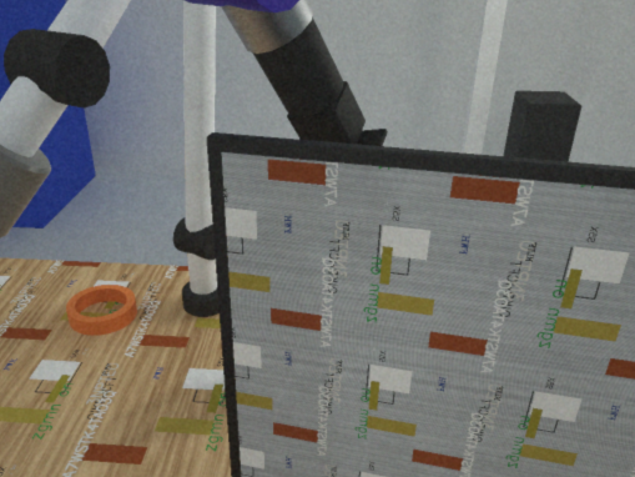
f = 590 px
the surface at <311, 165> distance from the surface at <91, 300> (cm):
69
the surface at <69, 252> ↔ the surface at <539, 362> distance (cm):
273
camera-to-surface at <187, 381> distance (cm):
76
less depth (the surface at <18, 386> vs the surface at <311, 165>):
surface at <311, 165>
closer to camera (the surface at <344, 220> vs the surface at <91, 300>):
surface at <344, 220>
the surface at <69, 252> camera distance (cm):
275
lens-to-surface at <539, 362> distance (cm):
36
